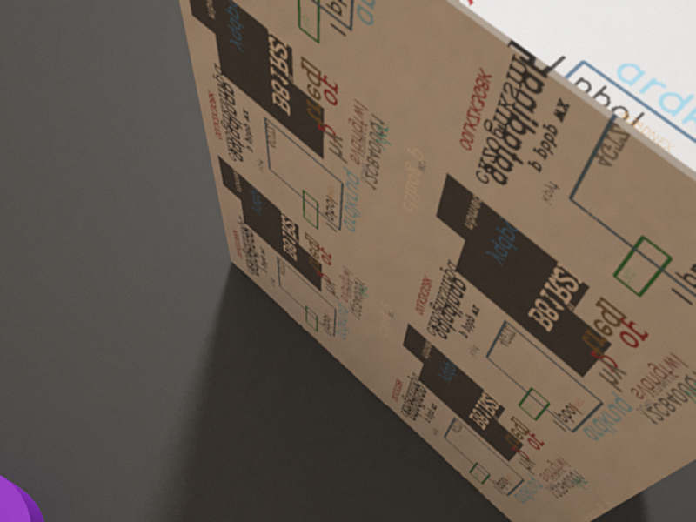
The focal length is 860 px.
Input: Estimate, in the real 3D scene, the distance from the spot at pixel (458, 406) to the spot at pixel (518, 471).
Output: around 2.8 cm
Input: In this picture, how far from the camera is the spot at pixel (682, 448)?
Output: around 18.4 cm
Input: Distance of the spot at pixel (4, 409) from the lens?
Output: around 32.4 cm
Input: What's the depth to the spot at pixel (458, 406)?
Output: around 27.0 cm
Input: Please tell me the depth of the spot at pixel (251, 402) as seen from the camera.
Output: around 32.9 cm
